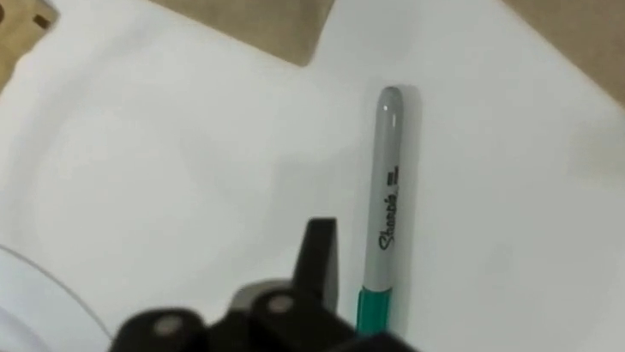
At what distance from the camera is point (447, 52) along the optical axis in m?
0.233

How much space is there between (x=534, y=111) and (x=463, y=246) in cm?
6.5

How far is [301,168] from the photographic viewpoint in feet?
0.841

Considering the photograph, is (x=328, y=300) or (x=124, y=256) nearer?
(x=328, y=300)

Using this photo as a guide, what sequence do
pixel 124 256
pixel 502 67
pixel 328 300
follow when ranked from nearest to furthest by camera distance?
1. pixel 328 300
2. pixel 502 67
3. pixel 124 256

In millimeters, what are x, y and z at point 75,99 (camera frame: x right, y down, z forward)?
(-90, -29, 253)

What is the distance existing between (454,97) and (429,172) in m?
0.033

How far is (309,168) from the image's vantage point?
10.08 inches

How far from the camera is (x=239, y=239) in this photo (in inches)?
10.67

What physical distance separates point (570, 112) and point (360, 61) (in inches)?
3.33

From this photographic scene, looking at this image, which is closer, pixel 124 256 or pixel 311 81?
pixel 311 81

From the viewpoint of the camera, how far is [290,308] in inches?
4.55

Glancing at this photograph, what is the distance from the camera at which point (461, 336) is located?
28.2 cm

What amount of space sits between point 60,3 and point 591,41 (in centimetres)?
19.5

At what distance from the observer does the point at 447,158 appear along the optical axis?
249 millimetres

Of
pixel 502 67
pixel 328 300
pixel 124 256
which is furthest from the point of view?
pixel 124 256

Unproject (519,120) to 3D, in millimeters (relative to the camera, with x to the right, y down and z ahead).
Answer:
(81, -22, 240)

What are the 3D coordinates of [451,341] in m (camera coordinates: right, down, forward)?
(0.063, 0.076, 0.283)

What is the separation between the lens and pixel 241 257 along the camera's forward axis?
27.4 cm

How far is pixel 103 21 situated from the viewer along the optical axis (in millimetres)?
240

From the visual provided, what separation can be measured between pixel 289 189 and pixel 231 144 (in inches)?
1.16

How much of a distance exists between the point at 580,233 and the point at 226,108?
0.509 feet

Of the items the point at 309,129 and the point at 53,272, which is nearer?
the point at 309,129
